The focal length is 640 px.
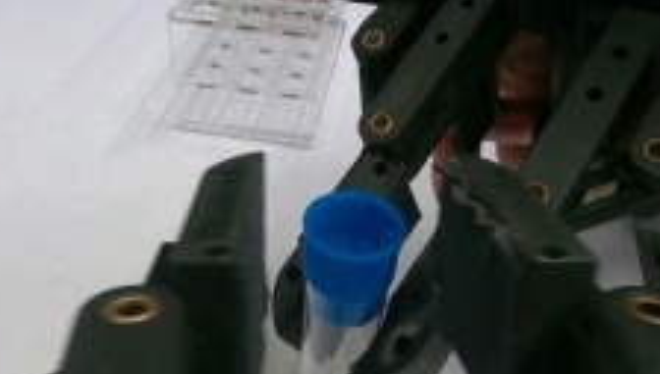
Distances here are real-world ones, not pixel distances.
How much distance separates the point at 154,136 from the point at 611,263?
0.248m

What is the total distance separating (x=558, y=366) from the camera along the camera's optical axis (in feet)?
0.257

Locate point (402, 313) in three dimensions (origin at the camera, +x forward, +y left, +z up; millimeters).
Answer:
(118, -13, -23)

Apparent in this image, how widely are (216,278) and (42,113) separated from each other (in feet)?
1.110

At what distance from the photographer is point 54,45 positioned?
0.433m

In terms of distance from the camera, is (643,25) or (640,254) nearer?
(643,25)

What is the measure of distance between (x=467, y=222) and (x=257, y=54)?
0.288 meters

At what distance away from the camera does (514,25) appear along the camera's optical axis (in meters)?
0.160

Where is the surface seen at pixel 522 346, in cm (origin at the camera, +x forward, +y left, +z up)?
(7.7, -2.3, -1.9)

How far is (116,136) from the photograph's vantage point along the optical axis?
359mm

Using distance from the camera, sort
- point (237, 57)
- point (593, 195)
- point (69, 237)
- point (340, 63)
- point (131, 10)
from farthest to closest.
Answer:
point (131, 10) → point (340, 63) → point (237, 57) → point (69, 237) → point (593, 195)

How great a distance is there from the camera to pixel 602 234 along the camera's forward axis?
327 mm

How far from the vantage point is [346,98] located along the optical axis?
1.335 ft

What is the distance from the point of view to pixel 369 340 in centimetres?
11.7

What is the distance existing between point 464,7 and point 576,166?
0.165 feet

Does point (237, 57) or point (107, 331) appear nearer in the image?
point (107, 331)

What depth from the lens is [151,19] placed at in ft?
1.546

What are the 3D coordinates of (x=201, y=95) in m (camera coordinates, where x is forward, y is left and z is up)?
(0.388, 0.079, 0.056)

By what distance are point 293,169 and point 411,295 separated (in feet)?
0.768

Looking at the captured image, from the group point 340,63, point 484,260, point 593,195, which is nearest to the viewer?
point 484,260

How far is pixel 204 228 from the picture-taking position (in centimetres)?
8.2

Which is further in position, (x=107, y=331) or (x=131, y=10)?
(x=131, y=10)

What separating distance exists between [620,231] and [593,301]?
0.282 metres
